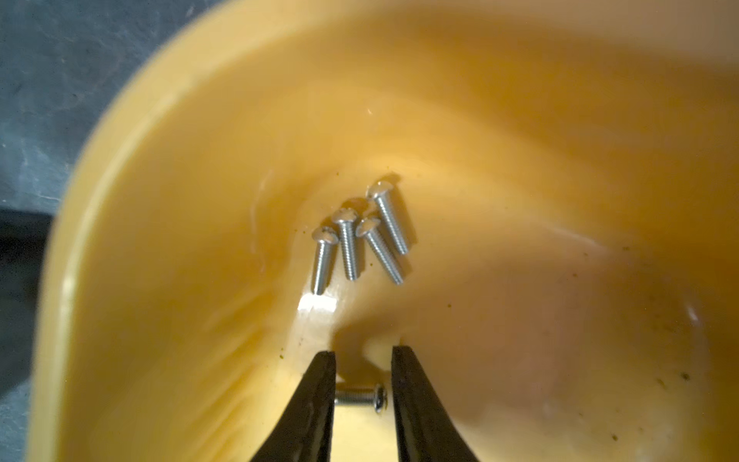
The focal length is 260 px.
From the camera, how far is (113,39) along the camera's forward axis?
4.10 inches

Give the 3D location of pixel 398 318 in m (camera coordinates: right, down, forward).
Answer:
(0.013, 0.032, 0.094)

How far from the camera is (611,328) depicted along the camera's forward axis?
8.5 centimetres

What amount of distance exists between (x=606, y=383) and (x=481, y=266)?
0.06m

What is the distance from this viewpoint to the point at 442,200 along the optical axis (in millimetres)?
87

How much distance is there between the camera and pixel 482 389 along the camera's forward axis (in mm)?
93

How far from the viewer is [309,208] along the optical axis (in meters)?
0.09

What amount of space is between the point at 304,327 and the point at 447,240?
6.1cm

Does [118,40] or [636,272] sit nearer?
[636,272]

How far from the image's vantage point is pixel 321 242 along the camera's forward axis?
91 millimetres

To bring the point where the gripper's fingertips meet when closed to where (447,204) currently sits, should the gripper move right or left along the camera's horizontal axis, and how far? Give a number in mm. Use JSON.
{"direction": "right", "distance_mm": 28}

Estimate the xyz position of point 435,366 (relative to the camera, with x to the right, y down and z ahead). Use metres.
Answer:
(0.026, 0.049, 0.094)

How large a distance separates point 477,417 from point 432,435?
0.04m

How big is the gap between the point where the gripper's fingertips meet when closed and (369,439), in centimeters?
3.0

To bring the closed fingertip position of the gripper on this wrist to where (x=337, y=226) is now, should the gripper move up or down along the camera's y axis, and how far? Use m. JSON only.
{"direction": "up", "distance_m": 0.050}

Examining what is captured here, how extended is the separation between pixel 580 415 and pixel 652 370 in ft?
0.09

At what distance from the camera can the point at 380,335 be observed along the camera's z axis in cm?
9.6

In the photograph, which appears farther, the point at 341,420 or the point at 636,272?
the point at 341,420

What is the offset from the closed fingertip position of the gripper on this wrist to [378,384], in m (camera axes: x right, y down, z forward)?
(0.005, 0.006, 0.003)

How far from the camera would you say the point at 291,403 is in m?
0.07

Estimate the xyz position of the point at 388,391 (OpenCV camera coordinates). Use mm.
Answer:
(9, 60, 98)

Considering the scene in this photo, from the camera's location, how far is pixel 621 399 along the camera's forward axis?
8.7 centimetres

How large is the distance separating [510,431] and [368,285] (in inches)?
2.77

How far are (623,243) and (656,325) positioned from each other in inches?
1.08
